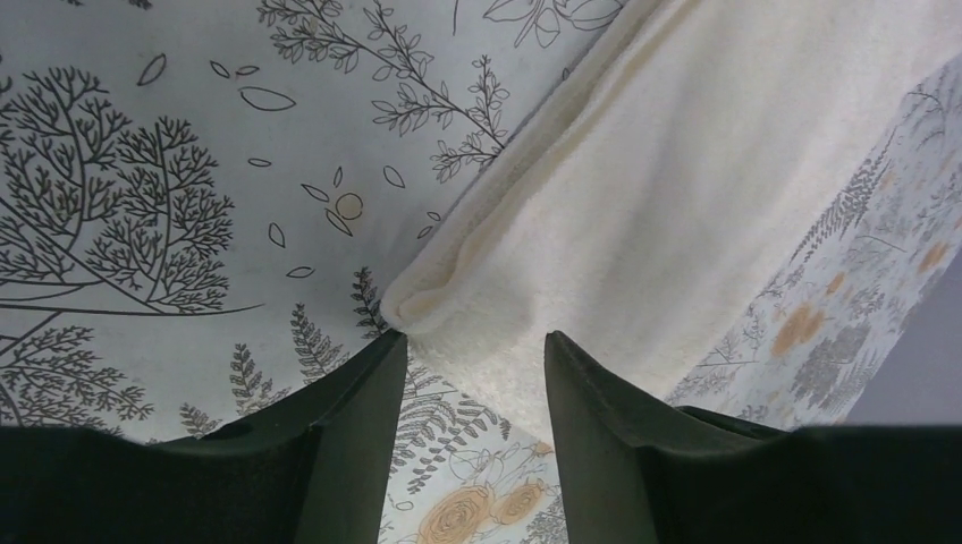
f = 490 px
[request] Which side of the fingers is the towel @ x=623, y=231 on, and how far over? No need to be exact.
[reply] It's 5 centimetres to the right.
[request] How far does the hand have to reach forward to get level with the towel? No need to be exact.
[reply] 5 centimetres forward.
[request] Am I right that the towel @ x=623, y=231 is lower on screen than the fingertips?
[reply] No.
